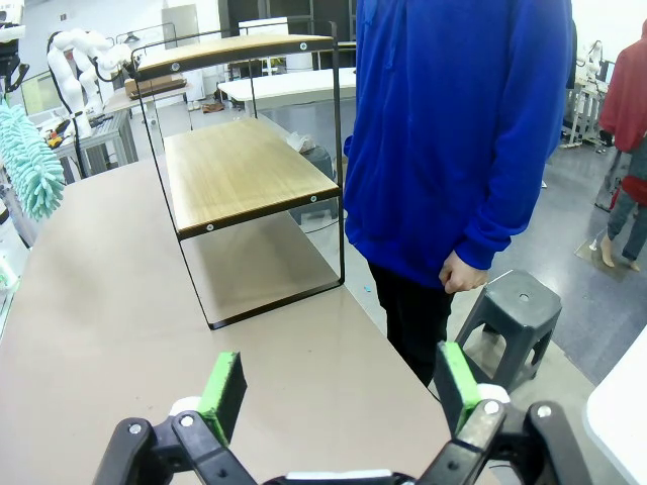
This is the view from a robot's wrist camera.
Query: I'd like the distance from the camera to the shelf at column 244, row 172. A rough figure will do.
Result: 20 inches or so.
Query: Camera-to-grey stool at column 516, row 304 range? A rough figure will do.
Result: About 42 inches from the camera.
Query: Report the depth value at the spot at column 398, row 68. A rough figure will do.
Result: I'd say 21 inches.
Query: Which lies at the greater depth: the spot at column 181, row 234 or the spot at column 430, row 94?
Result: The spot at column 430, row 94 is further.
